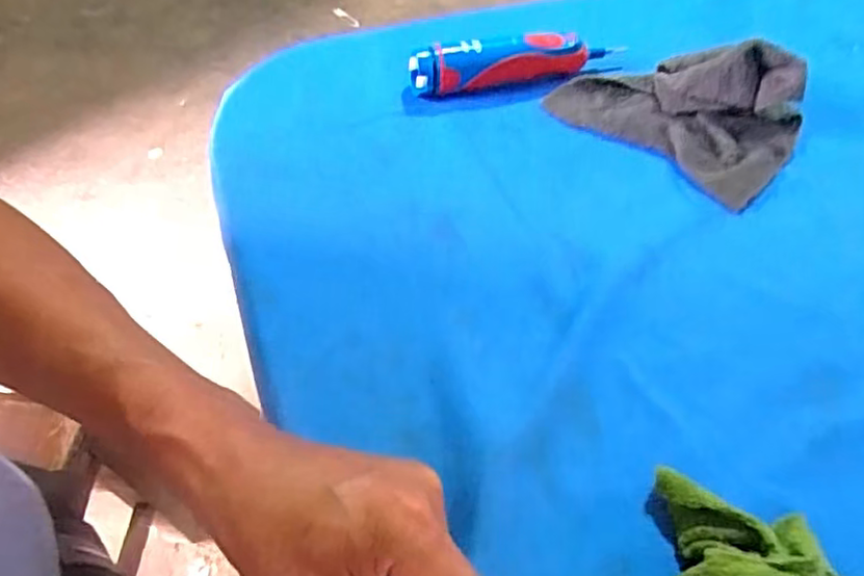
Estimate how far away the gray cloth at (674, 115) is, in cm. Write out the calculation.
Edges: (559, 85), (764, 191)
Physical size ≈ 15.7 cm
Apparent size = √((764 - 559)² + (191 - 85)²) = 231 px
Focal length ≈ 680 px
Depth = focal length × physical size / apparent size = 680 × 15.7 / 231 = 46.2 cm
